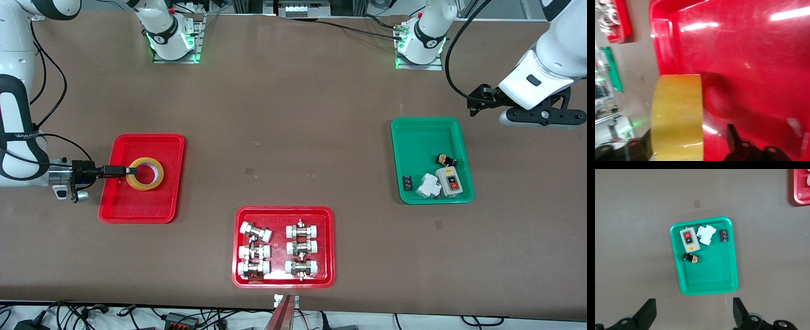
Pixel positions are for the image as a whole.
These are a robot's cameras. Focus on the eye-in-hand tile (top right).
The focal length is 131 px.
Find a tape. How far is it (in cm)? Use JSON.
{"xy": [677, 113], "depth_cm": 11.4}
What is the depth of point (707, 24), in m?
0.169
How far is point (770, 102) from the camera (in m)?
0.136
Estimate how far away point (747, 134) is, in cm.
17.1
